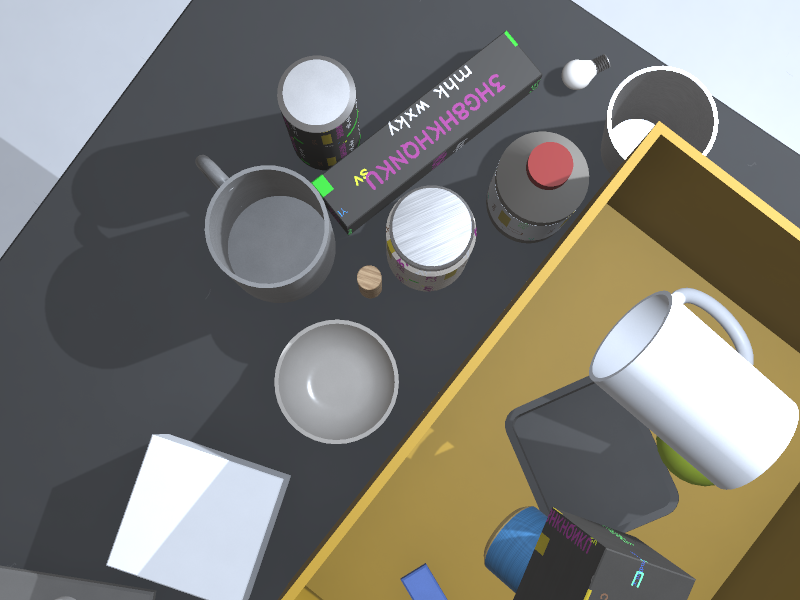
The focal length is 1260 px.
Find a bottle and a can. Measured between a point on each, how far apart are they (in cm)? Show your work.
Bottle: pixel (536, 187), depth ≈ 85.0 cm
Can: pixel (319, 110), depth ≈ 84.4 cm
Offset in the image plane ≈ 15.4 cm
Depth offset = 85.0 − 84.4 = 0.6 cm
Straight-line distance = √(offset in the image plane² + depth offset²) = √(15.4² + 0.6²) = 15.4 cm
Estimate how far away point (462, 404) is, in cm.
95.6
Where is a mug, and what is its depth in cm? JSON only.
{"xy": [268, 231], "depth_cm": 96.7}
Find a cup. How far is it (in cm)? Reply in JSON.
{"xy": [654, 104], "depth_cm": 94.6}
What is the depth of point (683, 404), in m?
0.747
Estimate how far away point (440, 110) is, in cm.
94.2
